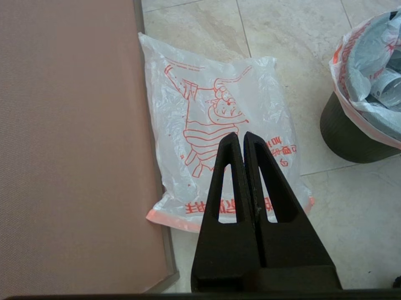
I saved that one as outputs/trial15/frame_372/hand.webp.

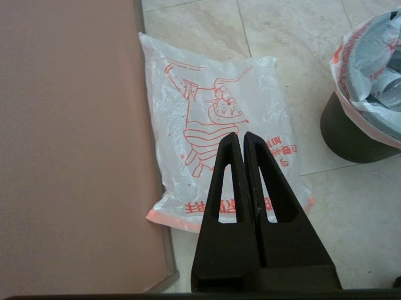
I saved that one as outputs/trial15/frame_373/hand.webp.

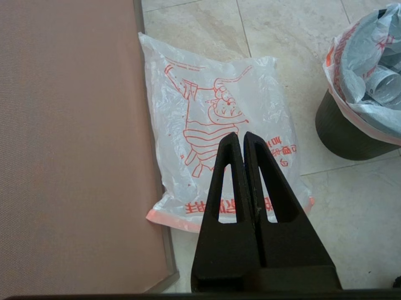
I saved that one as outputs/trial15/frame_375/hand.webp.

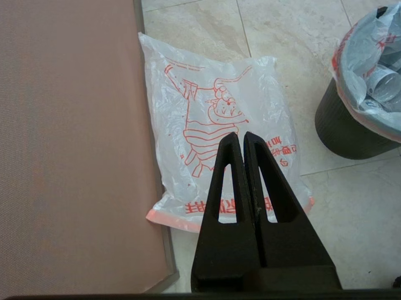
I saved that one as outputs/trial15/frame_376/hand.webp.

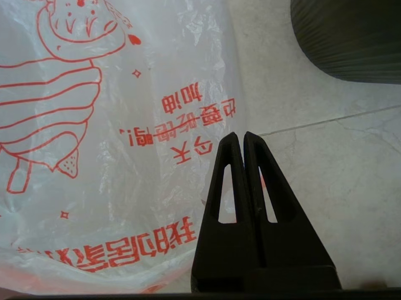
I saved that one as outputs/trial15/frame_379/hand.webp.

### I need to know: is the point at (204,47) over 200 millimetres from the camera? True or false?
true

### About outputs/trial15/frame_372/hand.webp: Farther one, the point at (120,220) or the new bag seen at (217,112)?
The more distant is the new bag seen at (217,112).

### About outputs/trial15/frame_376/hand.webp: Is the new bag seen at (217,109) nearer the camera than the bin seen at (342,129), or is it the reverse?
The closer one is the bin.

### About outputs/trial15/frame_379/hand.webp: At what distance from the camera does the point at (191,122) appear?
It's about 301 millimetres away.

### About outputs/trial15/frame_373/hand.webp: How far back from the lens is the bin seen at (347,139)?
Its depth is about 604 millimetres.

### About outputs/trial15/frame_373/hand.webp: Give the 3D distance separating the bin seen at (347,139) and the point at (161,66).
442 millimetres

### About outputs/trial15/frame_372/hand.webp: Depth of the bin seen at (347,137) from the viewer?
It's about 593 millimetres away.

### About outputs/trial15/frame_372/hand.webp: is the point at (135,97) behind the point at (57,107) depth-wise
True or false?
true

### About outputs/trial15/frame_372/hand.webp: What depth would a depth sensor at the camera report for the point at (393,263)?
About 610 millimetres from the camera.

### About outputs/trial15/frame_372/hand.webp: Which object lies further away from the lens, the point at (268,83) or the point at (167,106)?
The point at (268,83) is further.

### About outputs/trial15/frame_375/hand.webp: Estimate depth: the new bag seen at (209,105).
672 millimetres or so.

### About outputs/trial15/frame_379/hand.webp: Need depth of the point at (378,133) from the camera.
Roughly 410 millimetres.

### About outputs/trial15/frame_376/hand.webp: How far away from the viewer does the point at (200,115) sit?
Estimated at 636 millimetres.

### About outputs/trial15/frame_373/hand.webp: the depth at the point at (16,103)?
That's 308 millimetres.

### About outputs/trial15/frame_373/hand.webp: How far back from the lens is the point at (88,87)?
The point at (88,87) sits about 444 millimetres away.

